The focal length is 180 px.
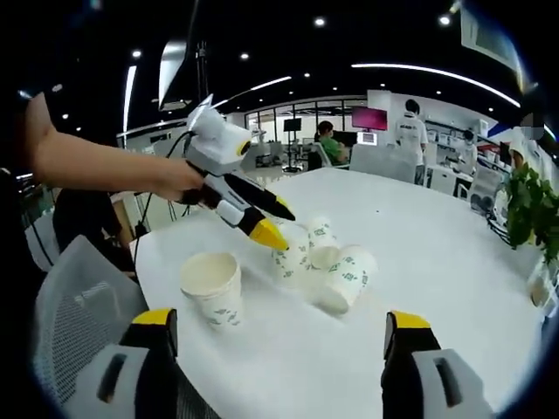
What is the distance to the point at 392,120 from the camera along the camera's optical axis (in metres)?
3.484

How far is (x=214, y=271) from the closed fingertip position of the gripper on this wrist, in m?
0.109

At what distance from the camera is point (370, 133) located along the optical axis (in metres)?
2.533

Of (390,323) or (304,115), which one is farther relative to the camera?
(304,115)

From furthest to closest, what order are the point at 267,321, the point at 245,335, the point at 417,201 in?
the point at 417,201, the point at 267,321, the point at 245,335

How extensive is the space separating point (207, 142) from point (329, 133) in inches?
89.24

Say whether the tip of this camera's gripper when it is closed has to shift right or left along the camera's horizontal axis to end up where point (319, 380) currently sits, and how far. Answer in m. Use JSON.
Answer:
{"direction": "right", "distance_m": 0.031}

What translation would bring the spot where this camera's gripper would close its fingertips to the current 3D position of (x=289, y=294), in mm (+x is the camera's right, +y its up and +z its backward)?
(3, -52, -143)

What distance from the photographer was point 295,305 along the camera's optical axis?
0.819 ft

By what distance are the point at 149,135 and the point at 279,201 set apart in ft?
20.114

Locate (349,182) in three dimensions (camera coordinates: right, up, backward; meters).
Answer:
(0.338, 0.206, -0.837)

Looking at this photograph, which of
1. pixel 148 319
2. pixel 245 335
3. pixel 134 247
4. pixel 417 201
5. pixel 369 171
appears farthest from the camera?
pixel 369 171

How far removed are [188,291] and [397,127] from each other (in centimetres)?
264.9

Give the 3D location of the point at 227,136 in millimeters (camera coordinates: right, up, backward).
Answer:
(-64, 108, -199)

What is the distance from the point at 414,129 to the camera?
1574 mm

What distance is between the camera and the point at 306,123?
493.5 cm

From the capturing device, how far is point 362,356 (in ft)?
0.536

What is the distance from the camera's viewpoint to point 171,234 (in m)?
0.466

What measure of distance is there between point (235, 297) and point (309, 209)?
41.7 cm

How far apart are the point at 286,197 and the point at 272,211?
368 millimetres

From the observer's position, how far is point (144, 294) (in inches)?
10.19

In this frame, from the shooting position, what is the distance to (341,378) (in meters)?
0.143

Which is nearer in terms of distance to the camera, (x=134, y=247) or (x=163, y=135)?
(x=134, y=247)

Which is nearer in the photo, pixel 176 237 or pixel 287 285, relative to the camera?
pixel 287 285

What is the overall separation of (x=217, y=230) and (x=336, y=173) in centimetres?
83.7

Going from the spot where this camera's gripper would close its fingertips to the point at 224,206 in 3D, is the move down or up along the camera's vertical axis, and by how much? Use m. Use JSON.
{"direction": "up", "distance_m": 0.076}

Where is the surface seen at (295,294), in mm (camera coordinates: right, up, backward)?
(23, -107, -269)
